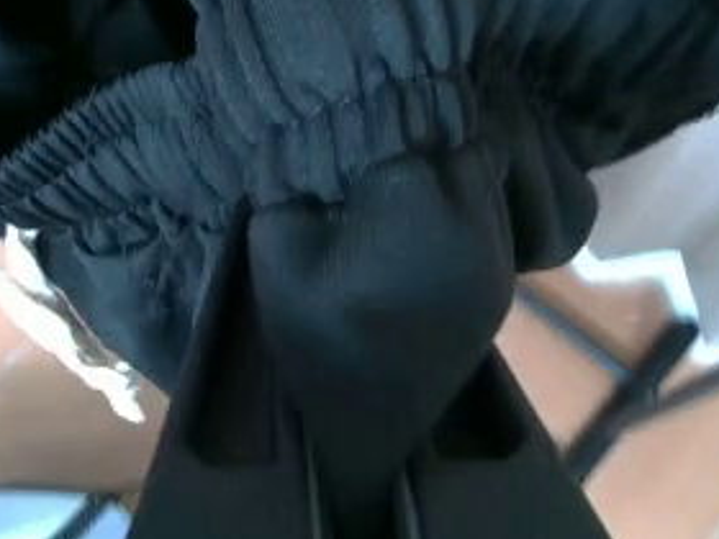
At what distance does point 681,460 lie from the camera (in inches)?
44.75

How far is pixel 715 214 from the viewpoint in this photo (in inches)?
41.12

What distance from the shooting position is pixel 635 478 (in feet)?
3.689

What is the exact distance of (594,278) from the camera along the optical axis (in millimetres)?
1218

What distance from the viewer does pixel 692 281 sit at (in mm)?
1171

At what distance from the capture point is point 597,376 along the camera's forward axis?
1166 millimetres
